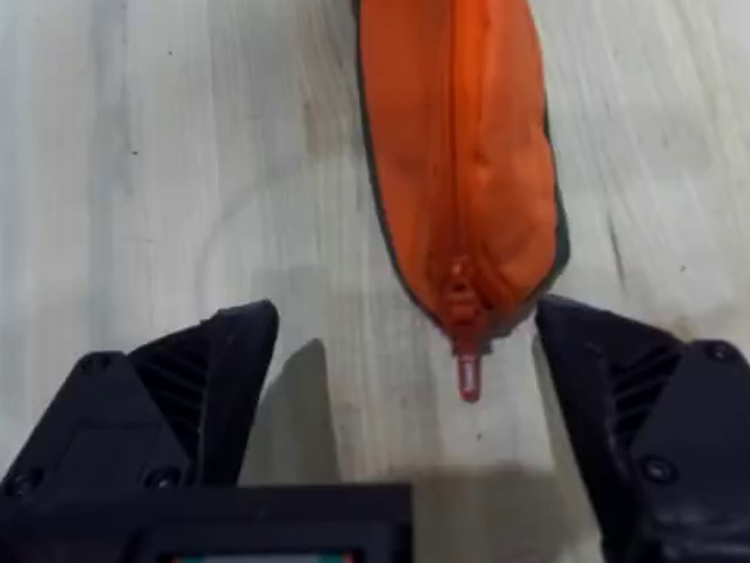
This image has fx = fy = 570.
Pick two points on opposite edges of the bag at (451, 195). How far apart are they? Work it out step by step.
Real size ≈ 7.4 cm
Opposite edges: (378, 206), (554, 180)
Size in pixels = √((554 - 378)² + (206 - 180)²) = 178 px
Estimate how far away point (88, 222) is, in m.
0.287
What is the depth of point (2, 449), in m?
0.263
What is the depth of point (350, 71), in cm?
29.4
